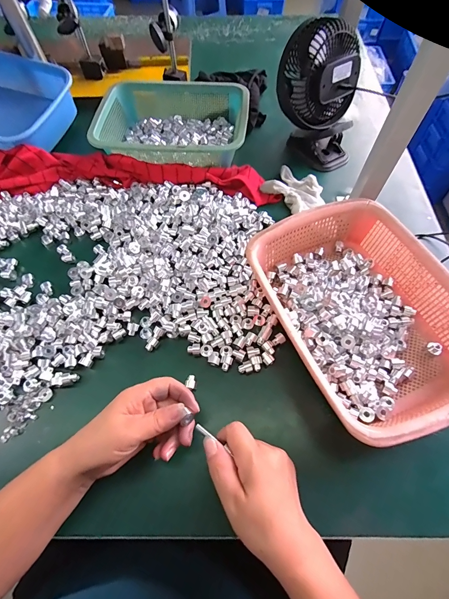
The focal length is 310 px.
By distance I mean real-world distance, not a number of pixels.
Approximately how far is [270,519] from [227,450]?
0.067m

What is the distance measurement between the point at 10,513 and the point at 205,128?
2.131 ft

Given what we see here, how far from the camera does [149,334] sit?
42.0 cm

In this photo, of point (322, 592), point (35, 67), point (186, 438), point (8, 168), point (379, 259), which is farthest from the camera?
point (35, 67)

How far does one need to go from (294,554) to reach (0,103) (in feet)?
3.134

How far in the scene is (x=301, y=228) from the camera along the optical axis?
44.1 cm

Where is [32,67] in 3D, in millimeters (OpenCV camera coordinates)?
(-382, -461, 616)

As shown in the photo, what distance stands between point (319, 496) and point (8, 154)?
0.715 metres

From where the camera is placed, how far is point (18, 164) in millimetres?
549

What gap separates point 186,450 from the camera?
402 mm

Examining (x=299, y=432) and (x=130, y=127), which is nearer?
(x=299, y=432)

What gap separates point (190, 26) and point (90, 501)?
3.606ft

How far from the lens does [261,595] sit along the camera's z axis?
393 mm

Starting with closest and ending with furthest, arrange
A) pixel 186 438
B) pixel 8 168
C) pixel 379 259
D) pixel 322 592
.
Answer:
pixel 322 592 → pixel 186 438 → pixel 379 259 → pixel 8 168

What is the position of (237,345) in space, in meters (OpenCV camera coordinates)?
(0.017, 0.062, 0.409)

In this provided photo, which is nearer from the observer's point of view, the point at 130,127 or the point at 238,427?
the point at 238,427

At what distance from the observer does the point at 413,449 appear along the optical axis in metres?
0.360

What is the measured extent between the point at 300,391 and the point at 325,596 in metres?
0.192

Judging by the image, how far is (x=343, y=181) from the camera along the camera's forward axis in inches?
22.72

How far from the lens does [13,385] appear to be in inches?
15.22

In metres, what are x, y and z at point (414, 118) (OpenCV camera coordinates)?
(0.225, -0.215, 0.365)

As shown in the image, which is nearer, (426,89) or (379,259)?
(426,89)

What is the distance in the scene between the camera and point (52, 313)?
426mm
